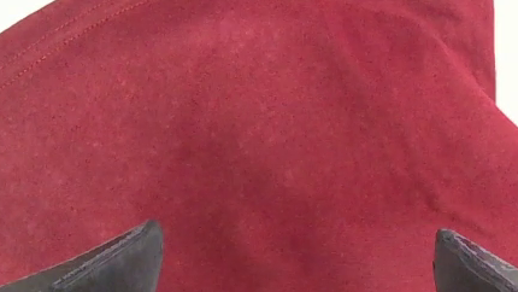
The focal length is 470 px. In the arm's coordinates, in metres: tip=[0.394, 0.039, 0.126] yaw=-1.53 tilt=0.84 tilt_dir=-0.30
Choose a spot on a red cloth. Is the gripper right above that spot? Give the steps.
Red cloth: pixel (270, 88)
Spot straight below the gripper: (233, 194)
Offset right in the image ≈ 0.018 m
Offset up in the image ≈ 0.056 m
Image right, in the arm's axes = (cos(yaw), sin(yaw)) = (cos(-1.53), sin(-1.53)) = (0.041, -0.999)
Image up, in the arm's axes = (-sin(yaw), cos(yaw)) = (0.999, 0.041)
Move = offset right × image right + offset up × image up = 0.018 × (0.041, -0.999) + 0.056 × (0.999, 0.041) = (0.057, -0.016) m
Target = tip + move = (0.394, 0.039) + (0.057, -0.016) = (0.451, 0.023) m
Distance to move = √(0.057² + (-0.016)²) = 0.059 m
Lined up (within 0.02 m)? 0.059 ≥ 0.02, so no
